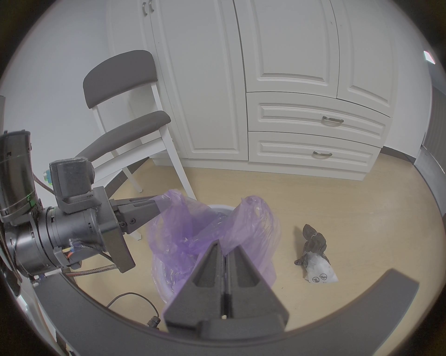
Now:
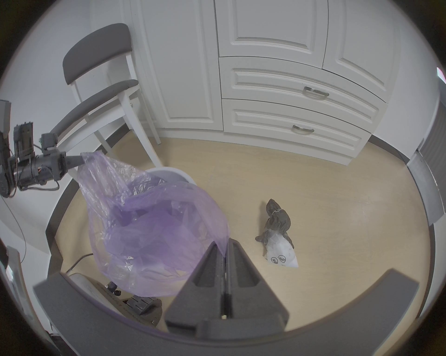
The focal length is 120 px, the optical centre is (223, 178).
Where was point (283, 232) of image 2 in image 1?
[321, 253]
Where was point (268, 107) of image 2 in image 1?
[291, 137]
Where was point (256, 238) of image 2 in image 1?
[295, 262]
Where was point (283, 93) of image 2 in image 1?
[304, 123]
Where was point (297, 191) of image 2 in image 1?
[323, 213]
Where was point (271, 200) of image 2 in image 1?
[306, 225]
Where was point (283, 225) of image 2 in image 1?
[323, 247]
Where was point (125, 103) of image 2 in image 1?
[166, 138]
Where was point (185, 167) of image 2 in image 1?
[214, 198]
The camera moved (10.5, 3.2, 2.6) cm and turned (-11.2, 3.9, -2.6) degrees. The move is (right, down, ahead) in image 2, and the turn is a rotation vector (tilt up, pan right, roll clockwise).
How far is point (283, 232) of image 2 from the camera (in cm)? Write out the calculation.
In image 1: (321, 253)
Lens distortion: too large to triangulate
Depth ≈ 31.0 cm
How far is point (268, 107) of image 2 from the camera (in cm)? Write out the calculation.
In image 1: (291, 137)
Lens distortion: too large to triangulate
Depth ≈ 46.7 cm
